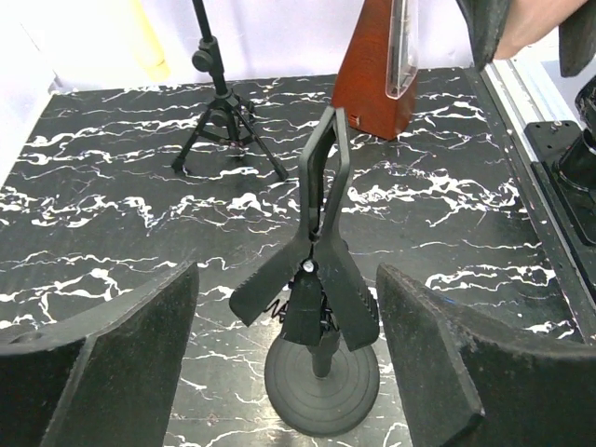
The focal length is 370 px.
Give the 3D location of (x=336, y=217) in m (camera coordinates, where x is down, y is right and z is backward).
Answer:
(-0.003, 0.015, -0.119)

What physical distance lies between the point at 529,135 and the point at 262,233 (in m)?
0.40

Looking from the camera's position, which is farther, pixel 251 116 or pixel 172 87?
pixel 172 87

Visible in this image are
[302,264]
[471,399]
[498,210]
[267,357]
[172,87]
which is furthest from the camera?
[172,87]

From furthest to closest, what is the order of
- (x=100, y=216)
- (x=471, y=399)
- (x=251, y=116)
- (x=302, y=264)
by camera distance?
(x=251, y=116) → (x=100, y=216) → (x=302, y=264) → (x=471, y=399)

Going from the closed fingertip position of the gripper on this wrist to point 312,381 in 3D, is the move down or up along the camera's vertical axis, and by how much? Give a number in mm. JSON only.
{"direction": "down", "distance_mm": 125}

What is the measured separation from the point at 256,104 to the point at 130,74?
25.4 cm

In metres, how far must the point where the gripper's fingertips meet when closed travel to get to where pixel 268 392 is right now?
0.24

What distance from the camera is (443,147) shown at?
1.658 feet

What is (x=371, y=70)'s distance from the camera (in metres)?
0.46

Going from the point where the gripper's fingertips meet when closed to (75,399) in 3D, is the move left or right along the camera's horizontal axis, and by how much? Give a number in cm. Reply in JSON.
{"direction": "left", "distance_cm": 3.6}

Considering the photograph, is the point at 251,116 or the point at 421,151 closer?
the point at 421,151

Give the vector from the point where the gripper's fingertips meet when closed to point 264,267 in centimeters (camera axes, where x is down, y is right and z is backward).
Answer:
(-0.4, -0.7, 2.6)

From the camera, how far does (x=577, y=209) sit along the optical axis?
0.43 metres

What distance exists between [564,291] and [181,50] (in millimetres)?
642

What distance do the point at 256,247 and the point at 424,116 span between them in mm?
323

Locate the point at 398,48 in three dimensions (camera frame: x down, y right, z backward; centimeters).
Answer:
(-21.5, 12.9, -43.8)

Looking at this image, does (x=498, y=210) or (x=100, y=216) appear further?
(x=100, y=216)

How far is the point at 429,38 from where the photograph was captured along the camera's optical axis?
1.950ft

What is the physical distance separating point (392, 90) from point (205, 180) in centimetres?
27.5

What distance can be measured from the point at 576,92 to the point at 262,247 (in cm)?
54.1

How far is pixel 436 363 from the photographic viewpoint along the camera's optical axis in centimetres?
8.7

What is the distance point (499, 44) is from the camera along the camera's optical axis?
0.537 ft

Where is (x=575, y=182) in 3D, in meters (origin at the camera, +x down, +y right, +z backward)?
(-0.053, 0.350, -0.442)

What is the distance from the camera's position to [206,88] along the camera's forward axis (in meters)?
0.61

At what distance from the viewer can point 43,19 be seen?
0.57 m

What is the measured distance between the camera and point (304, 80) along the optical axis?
60.5 centimetres
